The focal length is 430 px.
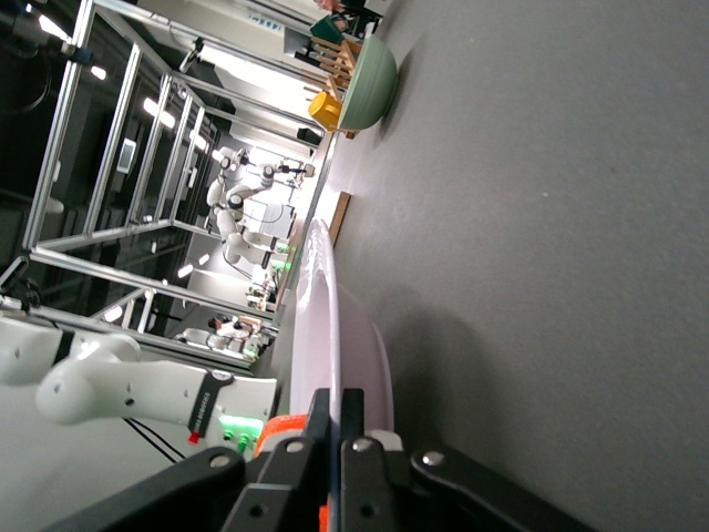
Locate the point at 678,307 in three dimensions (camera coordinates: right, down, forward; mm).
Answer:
(71, 9, 94)

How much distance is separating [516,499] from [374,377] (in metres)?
0.088

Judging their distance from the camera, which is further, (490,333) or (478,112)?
(478,112)

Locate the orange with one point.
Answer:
(290,421)

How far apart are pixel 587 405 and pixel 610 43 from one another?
0.122 m

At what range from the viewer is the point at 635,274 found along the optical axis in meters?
0.109

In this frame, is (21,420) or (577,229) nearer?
(577,229)

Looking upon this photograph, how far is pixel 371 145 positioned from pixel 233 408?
54.4 cm

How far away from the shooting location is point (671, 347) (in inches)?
3.67

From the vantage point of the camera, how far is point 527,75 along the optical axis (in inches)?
7.99

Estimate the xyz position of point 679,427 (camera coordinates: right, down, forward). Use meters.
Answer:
(0.065, 0.033, 0.087)

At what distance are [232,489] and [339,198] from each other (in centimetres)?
62.6

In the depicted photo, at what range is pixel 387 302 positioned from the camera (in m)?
0.313

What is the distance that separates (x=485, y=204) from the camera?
0.206m

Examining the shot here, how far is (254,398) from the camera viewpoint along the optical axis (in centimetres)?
83.0

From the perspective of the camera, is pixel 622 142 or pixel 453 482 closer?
pixel 453 482

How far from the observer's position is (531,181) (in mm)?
171

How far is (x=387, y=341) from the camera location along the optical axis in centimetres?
28.5

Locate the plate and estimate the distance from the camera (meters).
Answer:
(332, 321), 0.167 meters
